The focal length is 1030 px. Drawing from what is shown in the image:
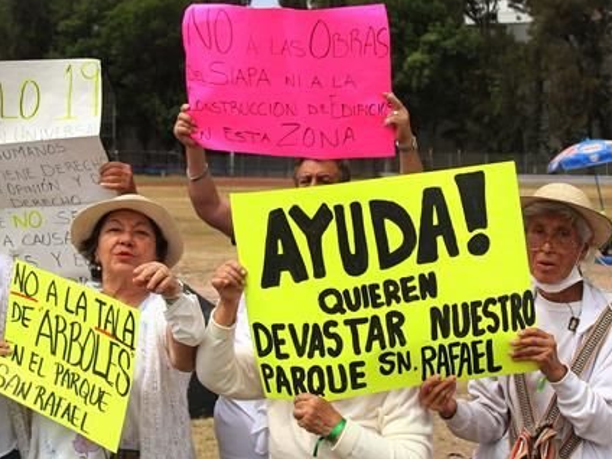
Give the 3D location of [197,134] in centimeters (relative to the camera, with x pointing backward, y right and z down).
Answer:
(-505, -54, -47)

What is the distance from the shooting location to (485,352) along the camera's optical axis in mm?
3433

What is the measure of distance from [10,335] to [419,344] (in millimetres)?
1491

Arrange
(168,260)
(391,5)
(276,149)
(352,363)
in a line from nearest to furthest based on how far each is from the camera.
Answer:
(352,363), (168,260), (276,149), (391,5)

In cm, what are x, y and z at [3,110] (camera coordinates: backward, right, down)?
(-528, -157, -62)

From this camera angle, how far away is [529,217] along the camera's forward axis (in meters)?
3.79

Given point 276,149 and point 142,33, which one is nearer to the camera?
point 276,149

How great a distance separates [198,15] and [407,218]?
2.14 metres

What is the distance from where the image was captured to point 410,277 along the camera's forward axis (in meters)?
3.47

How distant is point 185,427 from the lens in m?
3.86

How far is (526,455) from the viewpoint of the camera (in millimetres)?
3536

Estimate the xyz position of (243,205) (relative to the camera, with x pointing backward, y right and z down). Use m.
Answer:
(-3.39, -0.21, -0.08)

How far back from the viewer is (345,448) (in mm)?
3302

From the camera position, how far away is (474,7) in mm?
73697

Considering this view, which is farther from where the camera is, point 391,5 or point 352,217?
point 391,5

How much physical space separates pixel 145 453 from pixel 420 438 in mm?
987

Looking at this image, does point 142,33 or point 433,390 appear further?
point 142,33

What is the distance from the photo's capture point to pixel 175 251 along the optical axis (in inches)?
166

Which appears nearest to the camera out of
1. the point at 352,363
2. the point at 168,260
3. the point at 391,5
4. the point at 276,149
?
the point at 352,363

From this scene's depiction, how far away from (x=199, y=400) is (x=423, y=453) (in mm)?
5107

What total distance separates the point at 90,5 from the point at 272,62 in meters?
67.2

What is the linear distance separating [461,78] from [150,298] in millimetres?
65576

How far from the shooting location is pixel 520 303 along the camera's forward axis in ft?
11.3
